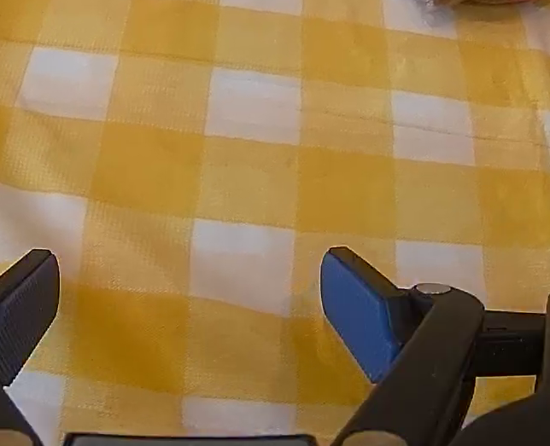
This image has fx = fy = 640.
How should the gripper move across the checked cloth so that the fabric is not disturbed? The gripper should stay slightly above the cloth and avoid pressing or dragging its fingers against the fabric.
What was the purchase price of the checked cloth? The price of the checked cloth cannot be determined from the photo.
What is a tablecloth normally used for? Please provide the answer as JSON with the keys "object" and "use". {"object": "tablecloth", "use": "covering a table to protect or decorate its surface"}
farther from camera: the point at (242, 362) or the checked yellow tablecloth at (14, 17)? checked yellow tablecloth at (14, 17)
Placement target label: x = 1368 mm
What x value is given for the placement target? The x value given for the placement target is 1368 mm.
